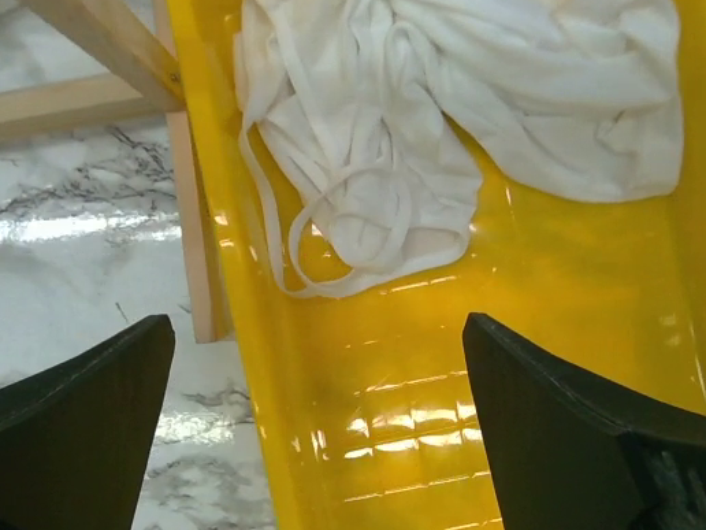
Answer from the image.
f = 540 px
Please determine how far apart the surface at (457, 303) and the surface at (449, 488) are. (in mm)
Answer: About 103 millimeters.
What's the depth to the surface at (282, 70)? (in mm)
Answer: About 279 millimeters.
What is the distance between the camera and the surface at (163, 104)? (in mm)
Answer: About 265 millimeters.
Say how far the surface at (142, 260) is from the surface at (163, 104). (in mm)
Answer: About 90 millimeters.
